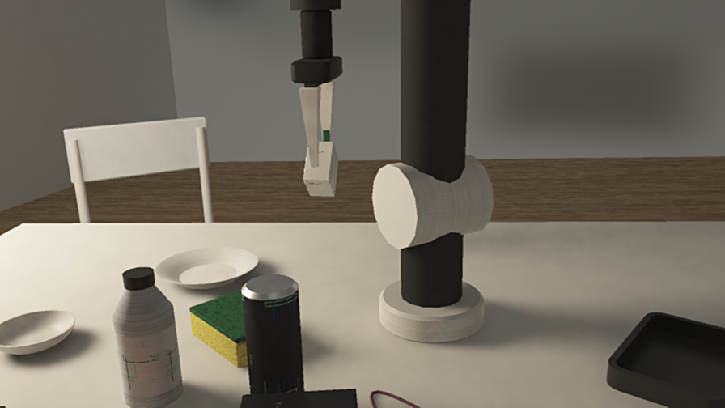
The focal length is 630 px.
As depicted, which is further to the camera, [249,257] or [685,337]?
[249,257]

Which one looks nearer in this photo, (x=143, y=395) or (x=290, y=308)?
(x=290, y=308)

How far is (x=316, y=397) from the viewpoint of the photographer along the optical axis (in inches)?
21.21

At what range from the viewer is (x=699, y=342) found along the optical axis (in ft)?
2.385

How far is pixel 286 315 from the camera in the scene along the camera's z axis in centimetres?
57.9

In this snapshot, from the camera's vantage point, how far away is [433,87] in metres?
0.685

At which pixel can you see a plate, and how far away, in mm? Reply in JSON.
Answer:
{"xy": [206, 266], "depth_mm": 992}

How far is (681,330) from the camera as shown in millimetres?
743

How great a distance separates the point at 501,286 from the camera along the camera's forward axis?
902 millimetres

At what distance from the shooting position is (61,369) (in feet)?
2.337

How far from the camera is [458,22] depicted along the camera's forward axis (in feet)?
2.201

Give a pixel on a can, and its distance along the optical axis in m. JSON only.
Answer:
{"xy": [273, 334], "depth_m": 0.579}

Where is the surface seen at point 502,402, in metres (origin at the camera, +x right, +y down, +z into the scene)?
(0.140, 0.198, 0.629)

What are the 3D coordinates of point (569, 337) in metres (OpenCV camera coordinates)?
(0.246, 0.159, 0.752)

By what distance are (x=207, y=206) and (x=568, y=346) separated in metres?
1.580

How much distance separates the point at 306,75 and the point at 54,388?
0.524m

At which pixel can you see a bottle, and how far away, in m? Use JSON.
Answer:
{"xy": [146, 342], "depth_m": 0.614}

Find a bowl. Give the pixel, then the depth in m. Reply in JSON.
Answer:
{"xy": [35, 331], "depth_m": 0.794}

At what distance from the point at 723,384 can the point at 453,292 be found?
29.5 centimetres

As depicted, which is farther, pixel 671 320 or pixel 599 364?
pixel 671 320

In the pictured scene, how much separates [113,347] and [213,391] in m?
0.173
